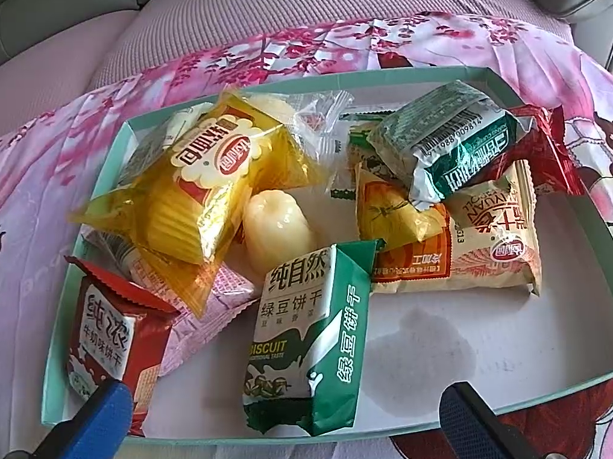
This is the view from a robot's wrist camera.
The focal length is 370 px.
the green biscuit carton at column 305, row 364 width, estimated:
45 millimetres
the green biscuit carton at column 305, row 364 end-to-end length:
68 millimetres
direct distance the yellow packet at column 181, row 211–the green biscuit carton at column 305, row 364:
72 millimetres
the yellow packet at column 181, row 211 camera distance:
134 millimetres
